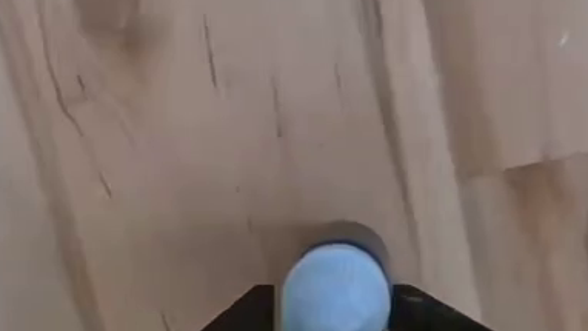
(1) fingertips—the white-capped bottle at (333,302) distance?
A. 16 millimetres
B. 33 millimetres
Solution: A. 16 millimetres
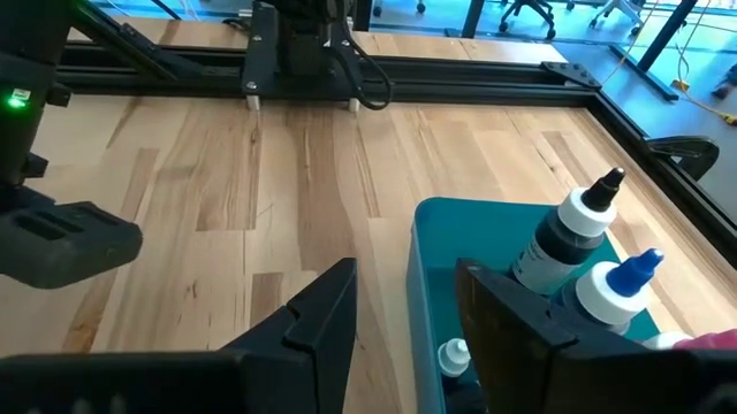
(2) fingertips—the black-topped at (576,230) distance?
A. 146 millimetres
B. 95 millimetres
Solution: A. 146 millimetres
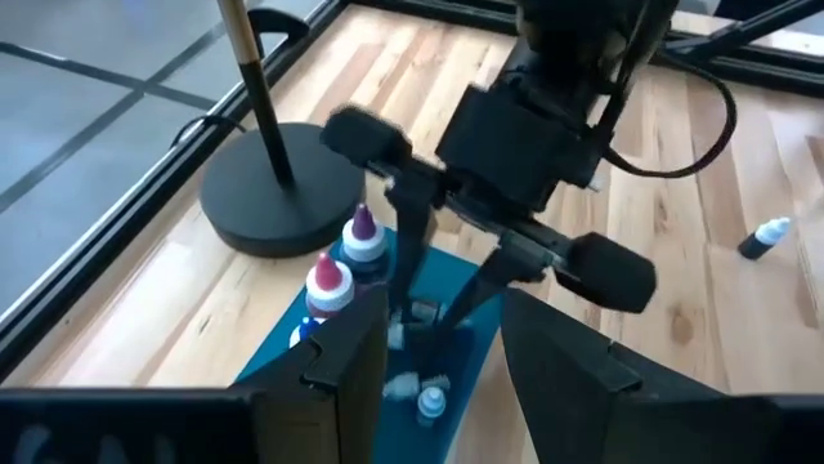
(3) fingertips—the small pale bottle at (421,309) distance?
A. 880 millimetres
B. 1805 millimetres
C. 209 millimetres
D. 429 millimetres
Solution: C. 209 millimetres
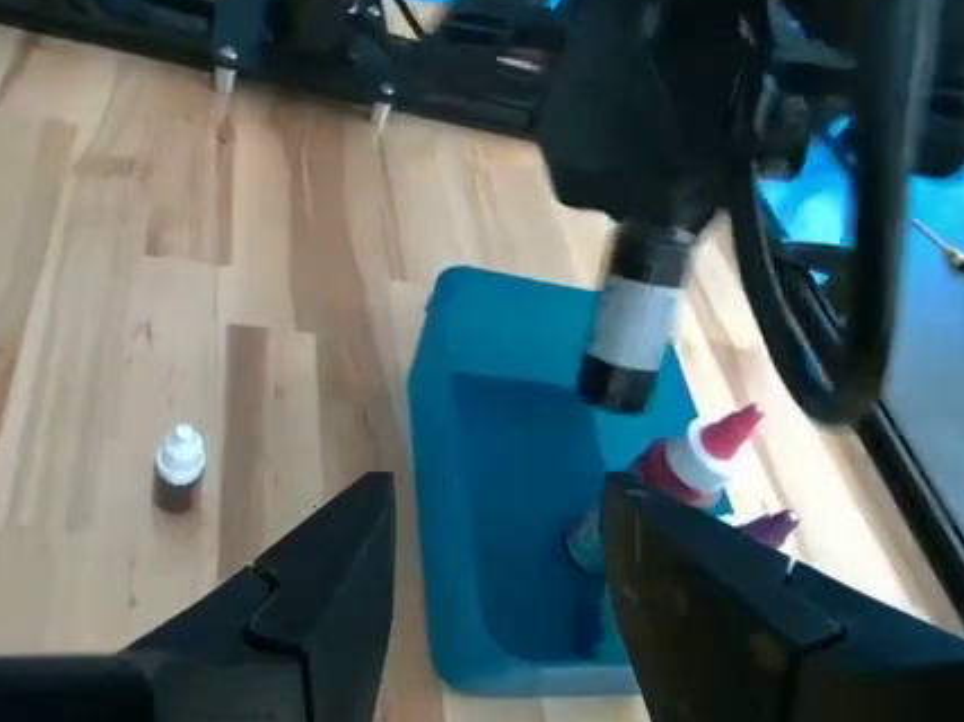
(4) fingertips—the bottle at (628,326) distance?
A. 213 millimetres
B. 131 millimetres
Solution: A. 213 millimetres
